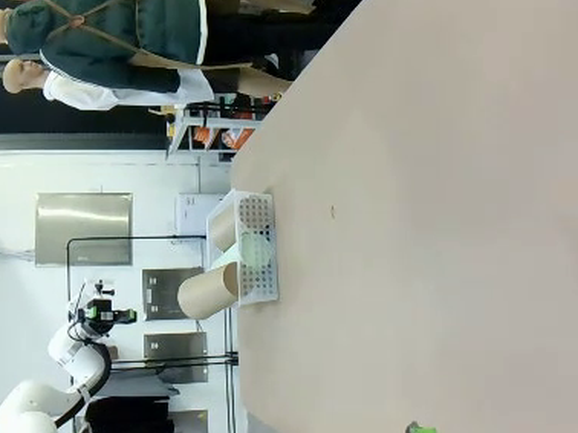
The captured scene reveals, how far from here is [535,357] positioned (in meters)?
0.380

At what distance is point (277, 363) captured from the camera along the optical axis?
0.977m

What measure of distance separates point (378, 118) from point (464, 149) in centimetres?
16.9

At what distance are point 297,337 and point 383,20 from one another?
0.512 m

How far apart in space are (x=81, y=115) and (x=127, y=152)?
52.0cm

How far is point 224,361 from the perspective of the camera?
173.43 inches

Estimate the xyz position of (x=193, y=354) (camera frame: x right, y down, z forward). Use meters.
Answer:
(-0.767, 1.108, 4.341)

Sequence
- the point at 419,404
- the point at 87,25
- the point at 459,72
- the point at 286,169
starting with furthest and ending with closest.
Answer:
the point at 87,25, the point at 286,169, the point at 419,404, the point at 459,72

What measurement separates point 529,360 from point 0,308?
4334mm

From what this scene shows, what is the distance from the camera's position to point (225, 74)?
258.9 cm

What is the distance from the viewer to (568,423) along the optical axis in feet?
1.116

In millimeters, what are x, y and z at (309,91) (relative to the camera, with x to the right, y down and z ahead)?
(33, -189, 823)

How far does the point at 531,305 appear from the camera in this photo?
15.28 inches

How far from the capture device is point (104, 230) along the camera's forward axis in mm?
4278

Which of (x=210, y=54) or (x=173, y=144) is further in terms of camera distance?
(x=173, y=144)

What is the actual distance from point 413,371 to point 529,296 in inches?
7.45

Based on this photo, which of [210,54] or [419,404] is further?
[210,54]

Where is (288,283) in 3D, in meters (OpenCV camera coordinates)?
(-0.001, 0.113, 0.928)

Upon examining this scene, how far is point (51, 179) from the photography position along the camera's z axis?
4.227 m

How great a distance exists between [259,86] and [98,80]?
0.896 meters

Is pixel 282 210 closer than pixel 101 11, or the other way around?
pixel 282 210

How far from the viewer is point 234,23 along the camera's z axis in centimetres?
216.5

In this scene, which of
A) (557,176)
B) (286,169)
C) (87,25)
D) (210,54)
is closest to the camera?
(557,176)
